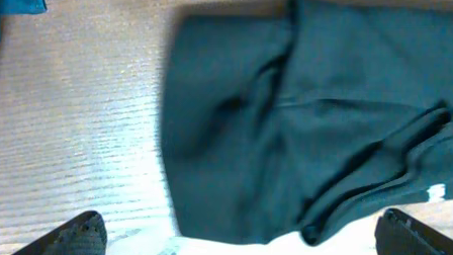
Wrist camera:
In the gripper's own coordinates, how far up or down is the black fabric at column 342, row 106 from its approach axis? It's 3.9 centimeters down.
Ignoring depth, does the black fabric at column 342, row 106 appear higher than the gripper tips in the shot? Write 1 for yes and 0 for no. 1.
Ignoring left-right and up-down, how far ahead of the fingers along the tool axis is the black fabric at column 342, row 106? 16.4 centimeters along the approach axis.
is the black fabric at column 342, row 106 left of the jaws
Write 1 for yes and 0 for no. 0
